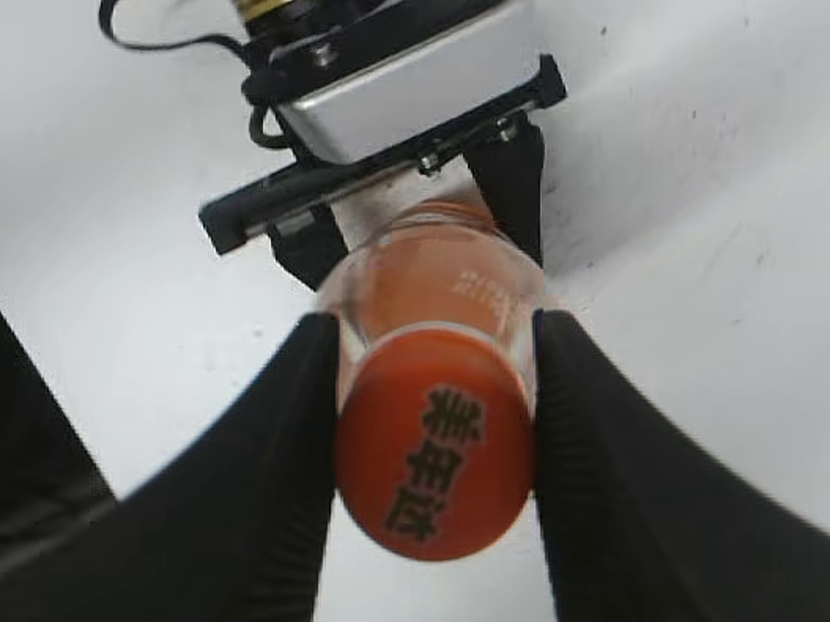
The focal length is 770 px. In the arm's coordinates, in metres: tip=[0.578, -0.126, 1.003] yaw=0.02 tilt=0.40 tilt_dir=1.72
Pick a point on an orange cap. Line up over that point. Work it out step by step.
Orange cap: at (435, 441)
Going straight down, the gripper lands at: (438, 376)
Error right in the picture ≈ 0.001 m
Error up in the picture ≈ -0.004 m
Picture right, in the arm's axes = (cos(yaw), sin(yaw)) = (cos(0.02), sin(0.02)) = (1.000, 0.020)
Picture up, in the arm's axes = (-sin(yaw), cos(yaw)) = (-0.020, 1.000)
Move = error right × picture right + error up × picture up = 0.001 × (1.000, 0.020) + (-0.004) × (-0.020, 1.000) = (0.001, -0.004) m
Goal = tip + move = (0.578, -0.126) + (0.001, -0.004) = (0.579, -0.130) m
Distance to move = √(0.001² + (-0.004)²) = 0.004 m
Already lined up (within 0.02 m)? 0.004 < 0.02, so yes
